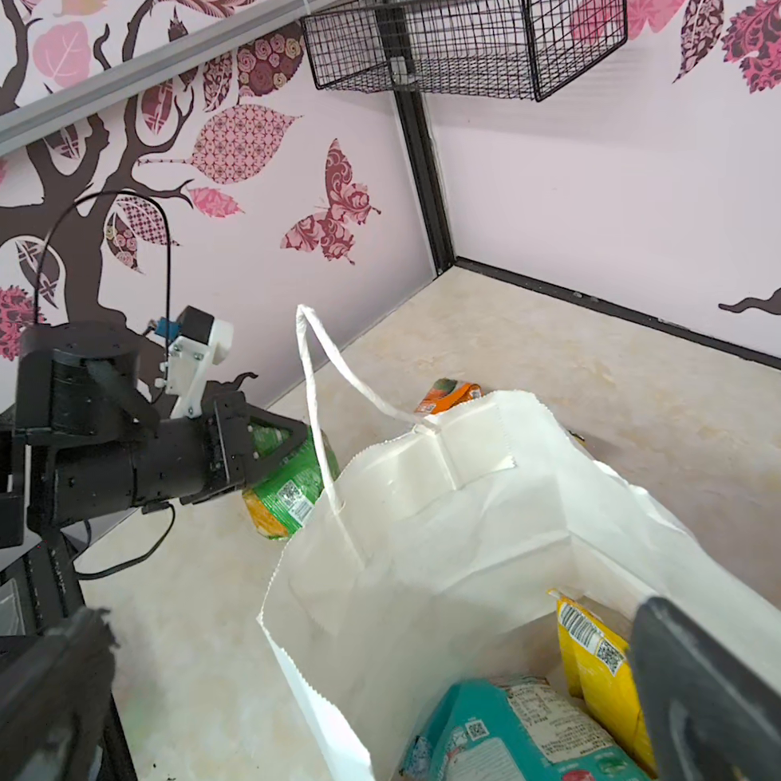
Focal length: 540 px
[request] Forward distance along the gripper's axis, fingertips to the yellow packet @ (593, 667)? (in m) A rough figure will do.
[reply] 0.15 m.
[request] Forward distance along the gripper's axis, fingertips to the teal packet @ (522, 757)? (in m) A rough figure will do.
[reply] 0.12 m.
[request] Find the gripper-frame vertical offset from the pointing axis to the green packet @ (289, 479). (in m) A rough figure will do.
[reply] Down by 0.23 m.
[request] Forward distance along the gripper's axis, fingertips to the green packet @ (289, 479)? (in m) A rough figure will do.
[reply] 0.30 m.
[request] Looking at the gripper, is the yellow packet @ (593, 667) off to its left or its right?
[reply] Right.
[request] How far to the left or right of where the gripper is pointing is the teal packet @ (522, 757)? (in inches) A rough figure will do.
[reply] Right by 4 in.
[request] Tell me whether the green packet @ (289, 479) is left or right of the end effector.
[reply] Left.
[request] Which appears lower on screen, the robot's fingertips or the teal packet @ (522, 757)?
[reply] The teal packet @ (522, 757).
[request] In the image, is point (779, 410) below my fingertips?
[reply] No.
